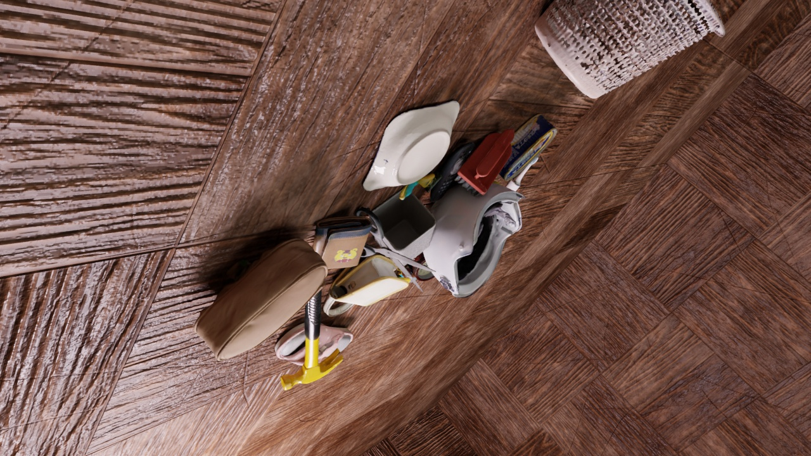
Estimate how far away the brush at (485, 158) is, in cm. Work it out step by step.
Edge pixels: (511, 129), (468, 186)
Actual size parallel to the image plane ≈ 13.1 cm
Size in pixels = √((511 − 468)² + (186 − 129)²) = 71 px
Focal length ≈ 580 px
Distance = focal length × actual size / size in pixels = 580 × 13.1 / 71 = 107.0 cm
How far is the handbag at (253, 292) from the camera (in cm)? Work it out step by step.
Edge pixels: (209, 346), (316, 252)
Actual size parallel to the image plane ≈ 21.0 cm
Size in pixels = √((316 − 209)² + (346 − 252)²) = 142 px
Distance = focal length × actual size / size in pixels = 580 × 21.0 / 142 = 85.8 cm
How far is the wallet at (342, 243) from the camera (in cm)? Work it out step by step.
Edge pixels: (314, 231), (370, 231)
Actual size parallel to the image plane ≈ 9.2 cm
Size in pixels = 370 − 314 = 56 px
Distance = focal length × actual size / size in pixels = 580 × 9.2 / 56 = 95.3 cm
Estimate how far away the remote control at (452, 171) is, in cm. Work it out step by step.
Edge pixels: (470, 141), (431, 202)
Actual size parallel to the image plane ≈ 13.1 cm
Size in pixels = √((470 − 431)² + (202 − 141)²) = 72 px
Distance = focal length × actual size / size in pixels = 580 × 13.1 / 72 = 105.5 cm
